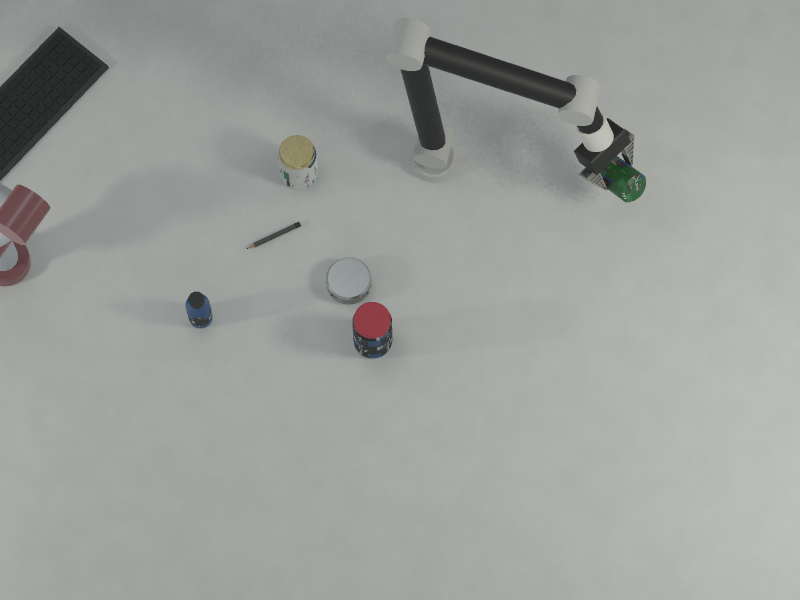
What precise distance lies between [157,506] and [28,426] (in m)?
0.286

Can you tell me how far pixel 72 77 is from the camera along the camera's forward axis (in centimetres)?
460.8

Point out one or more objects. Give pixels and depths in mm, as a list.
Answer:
- bottle (199,310): 4381 mm

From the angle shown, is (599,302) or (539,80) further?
(599,302)

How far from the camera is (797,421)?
4.406 metres

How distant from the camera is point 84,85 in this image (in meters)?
4.604

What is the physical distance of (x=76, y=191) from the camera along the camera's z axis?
4549 millimetres

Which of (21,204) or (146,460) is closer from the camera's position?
(21,204)

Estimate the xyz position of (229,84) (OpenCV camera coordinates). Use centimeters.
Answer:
(-33.0, -41.7, 462.0)

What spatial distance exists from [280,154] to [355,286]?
0.931 ft

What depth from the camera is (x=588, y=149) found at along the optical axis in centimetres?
430.5

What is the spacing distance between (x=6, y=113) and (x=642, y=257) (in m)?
1.248

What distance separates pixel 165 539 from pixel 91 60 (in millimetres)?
957

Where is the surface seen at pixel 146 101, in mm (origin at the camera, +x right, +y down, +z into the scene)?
(-490, -383, 4608)

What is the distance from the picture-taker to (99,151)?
457.5 centimetres

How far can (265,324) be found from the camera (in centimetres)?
446.5

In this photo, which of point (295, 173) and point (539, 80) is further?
point (295, 173)

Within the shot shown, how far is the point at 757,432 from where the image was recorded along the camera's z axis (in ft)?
14.435
